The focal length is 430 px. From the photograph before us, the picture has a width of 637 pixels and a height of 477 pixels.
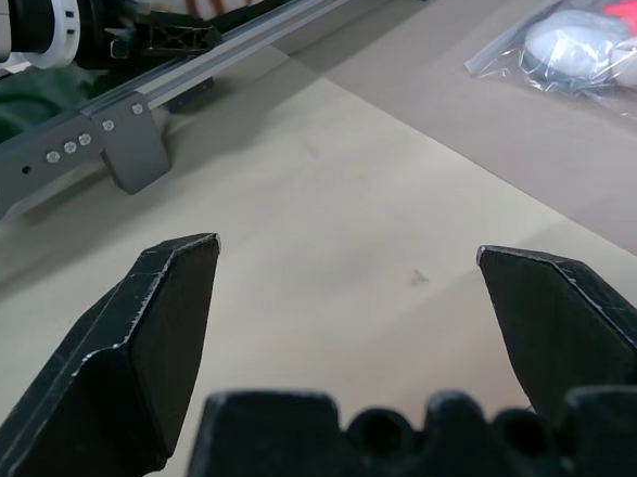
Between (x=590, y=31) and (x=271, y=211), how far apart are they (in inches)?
12.27

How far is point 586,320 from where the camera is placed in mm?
66

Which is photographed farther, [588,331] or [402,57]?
[402,57]

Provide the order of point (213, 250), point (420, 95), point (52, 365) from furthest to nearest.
1. point (420, 95)
2. point (213, 250)
3. point (52, 365)

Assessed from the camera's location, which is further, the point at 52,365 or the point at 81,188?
the point at 81,188

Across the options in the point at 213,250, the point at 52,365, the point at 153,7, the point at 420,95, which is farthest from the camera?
the point at 420,95

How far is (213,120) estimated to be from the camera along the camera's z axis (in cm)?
36.8

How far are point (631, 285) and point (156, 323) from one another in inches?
10.07

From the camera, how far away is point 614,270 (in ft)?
0.78

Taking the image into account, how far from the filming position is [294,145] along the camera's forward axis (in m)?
0.34

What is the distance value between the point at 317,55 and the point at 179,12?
175mm

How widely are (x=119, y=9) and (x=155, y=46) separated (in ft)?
0.09

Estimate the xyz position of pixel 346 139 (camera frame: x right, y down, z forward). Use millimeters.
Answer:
(23, -80, 344)

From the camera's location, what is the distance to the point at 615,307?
65mm

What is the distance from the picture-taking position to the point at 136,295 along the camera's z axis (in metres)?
0.07

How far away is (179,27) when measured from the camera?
269mm

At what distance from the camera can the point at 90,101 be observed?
0.836 ft

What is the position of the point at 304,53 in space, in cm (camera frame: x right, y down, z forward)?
(-1.4, -19.0, 43.4)

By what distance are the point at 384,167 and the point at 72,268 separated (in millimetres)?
225

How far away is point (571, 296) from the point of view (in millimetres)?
70

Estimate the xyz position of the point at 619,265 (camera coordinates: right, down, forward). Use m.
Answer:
(0.171, 0.015, 0.241)

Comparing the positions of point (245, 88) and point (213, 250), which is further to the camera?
point (245, 88)
